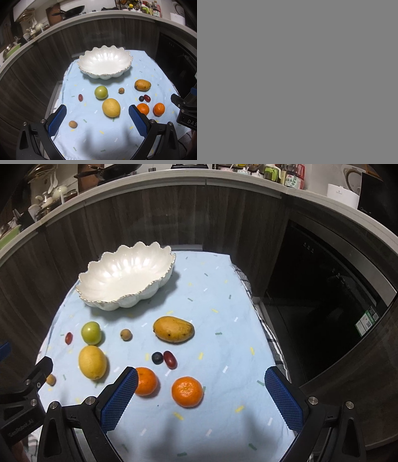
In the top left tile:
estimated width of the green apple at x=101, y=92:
1.9 in
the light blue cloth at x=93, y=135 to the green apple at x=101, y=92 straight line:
5.8 in
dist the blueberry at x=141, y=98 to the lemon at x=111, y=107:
5.0 in
